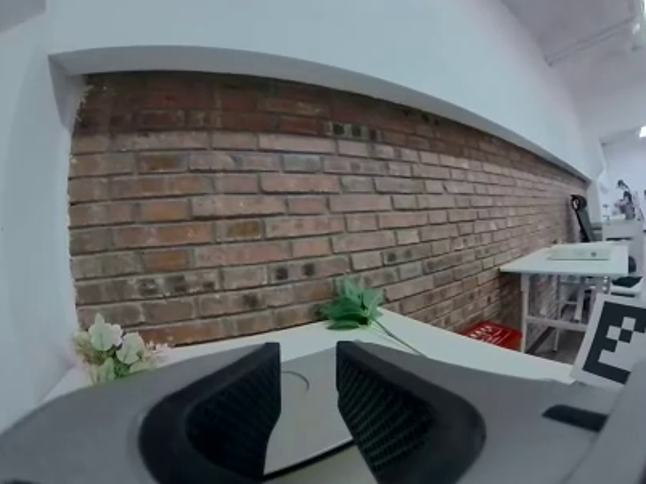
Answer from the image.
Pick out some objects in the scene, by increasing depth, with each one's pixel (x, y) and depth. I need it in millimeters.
white table: [310, 426], 206 mm
white flower bouquet: [108, 354], 326 mm
green leafy plant: [352, 306], 575 mm
red box: [489, 332], 813 mm

